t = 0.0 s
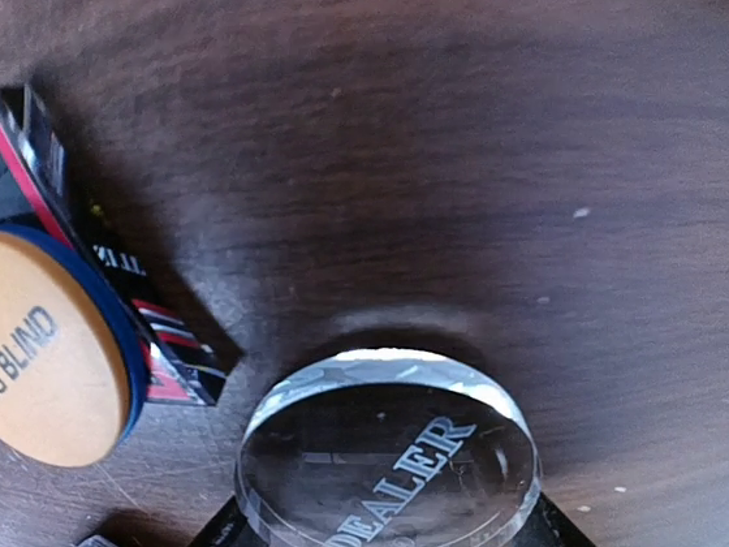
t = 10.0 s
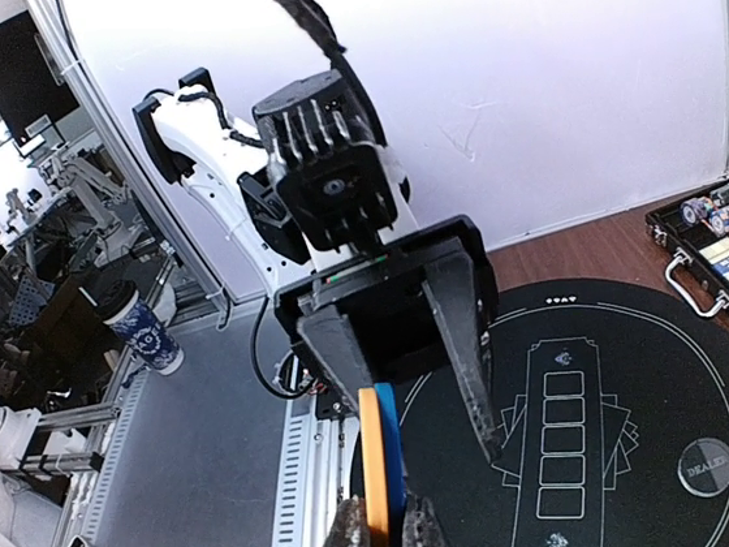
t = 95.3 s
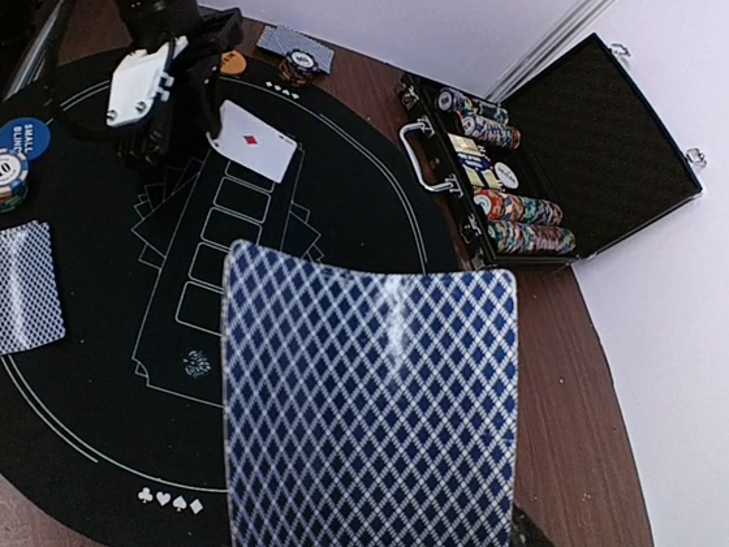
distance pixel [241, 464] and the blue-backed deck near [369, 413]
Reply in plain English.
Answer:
Looks like 0.023m.
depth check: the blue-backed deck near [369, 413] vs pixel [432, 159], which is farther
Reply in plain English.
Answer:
pixel [432, 159]
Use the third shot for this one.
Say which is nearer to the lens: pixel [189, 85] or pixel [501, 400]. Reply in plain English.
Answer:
Pixel [501, 400] is closest.
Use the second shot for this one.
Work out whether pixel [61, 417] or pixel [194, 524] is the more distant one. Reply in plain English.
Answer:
The more distant is pixel [61, 417].
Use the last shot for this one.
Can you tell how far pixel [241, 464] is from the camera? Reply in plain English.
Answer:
Estimated at 0.063m.
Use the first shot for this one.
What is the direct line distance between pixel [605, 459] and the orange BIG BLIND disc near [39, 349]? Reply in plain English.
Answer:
Roughly 0.129m in a straight line.
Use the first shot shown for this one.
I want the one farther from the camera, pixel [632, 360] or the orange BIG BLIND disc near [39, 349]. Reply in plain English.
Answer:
Pixel [632, 360], by depth.
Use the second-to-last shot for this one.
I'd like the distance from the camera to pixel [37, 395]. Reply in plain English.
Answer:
Depth: 2.139m.
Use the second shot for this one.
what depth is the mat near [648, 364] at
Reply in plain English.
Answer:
Looks like 0.426m.
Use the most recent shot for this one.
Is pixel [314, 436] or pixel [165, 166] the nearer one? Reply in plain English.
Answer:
It's pixel [314, 436].
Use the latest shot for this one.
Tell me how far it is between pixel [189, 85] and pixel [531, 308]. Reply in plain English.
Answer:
My estimate is 0.439m.
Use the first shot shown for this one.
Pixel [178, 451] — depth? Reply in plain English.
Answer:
About 0.092m.
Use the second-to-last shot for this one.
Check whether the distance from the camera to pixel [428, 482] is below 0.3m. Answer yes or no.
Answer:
No
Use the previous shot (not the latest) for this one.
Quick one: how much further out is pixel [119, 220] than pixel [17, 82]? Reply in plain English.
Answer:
by 0.677m
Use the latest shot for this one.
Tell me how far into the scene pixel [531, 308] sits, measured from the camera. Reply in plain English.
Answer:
Around 0.511m.
